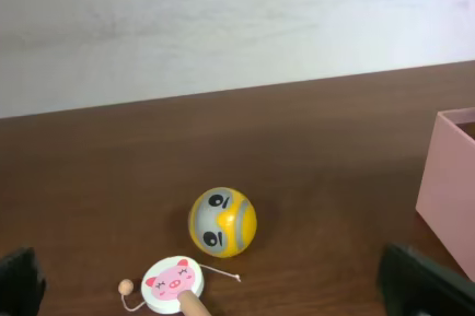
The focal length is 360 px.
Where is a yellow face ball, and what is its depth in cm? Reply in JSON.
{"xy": [223, 213], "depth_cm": 28.2}
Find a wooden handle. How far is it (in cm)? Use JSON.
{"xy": [196, 313], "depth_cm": 25.5}
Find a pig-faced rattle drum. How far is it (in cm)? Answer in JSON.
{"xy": [172, 281], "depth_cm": 28.3}
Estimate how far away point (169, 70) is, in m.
0.622
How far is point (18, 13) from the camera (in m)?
0.570
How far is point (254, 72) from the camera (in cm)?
62.6
